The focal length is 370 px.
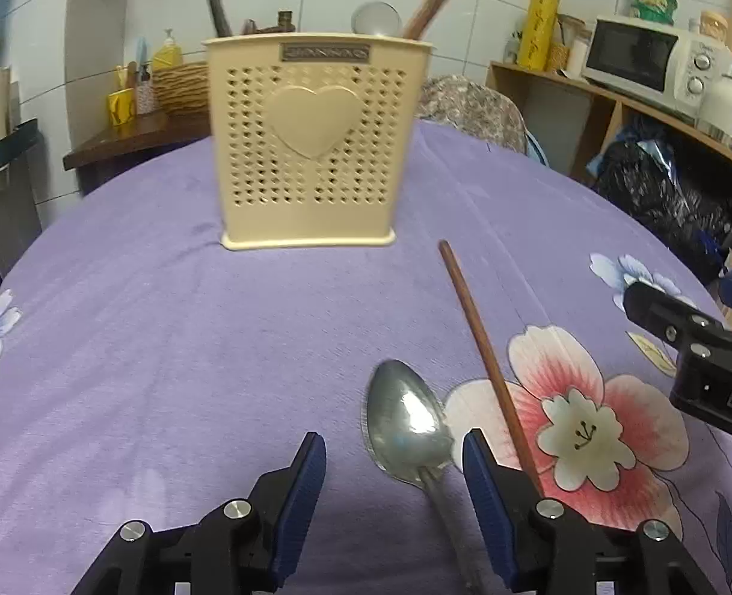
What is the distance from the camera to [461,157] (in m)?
0.489

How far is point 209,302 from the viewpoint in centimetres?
21.2

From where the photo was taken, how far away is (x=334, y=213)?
0.258 metres

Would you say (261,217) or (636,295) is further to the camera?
(261,217)

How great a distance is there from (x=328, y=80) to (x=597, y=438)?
0.253 metres

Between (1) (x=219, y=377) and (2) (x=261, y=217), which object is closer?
(1) (x=219, y=377)

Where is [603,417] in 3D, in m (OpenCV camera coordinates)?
(0.132, 0.063, 0.166)

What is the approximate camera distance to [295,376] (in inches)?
6.90

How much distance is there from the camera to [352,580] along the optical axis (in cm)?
10.2

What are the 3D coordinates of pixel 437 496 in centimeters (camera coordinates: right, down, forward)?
(2.8, 7.9, 13.1)

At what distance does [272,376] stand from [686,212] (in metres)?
0.819

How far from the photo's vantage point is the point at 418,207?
340mm

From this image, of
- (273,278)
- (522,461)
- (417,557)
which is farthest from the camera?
(273,278)

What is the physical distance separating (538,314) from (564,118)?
3.865 ft

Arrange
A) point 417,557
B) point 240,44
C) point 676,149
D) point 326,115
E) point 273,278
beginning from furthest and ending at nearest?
1. point 676,149
2. point 273,278
3. point 326,115
4. point 240,44
5. point 417,557

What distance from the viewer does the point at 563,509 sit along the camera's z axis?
2.54 inches

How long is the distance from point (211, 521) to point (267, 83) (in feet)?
0.715

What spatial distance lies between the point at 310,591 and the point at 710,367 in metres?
0.146

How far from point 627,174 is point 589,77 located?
17.57 inches

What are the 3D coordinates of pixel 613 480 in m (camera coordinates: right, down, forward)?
(0.122, 0.087, 0.135)

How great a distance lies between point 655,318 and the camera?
0.356 ft

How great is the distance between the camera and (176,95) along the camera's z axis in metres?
0.675

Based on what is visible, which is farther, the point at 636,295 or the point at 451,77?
the point at 451,77
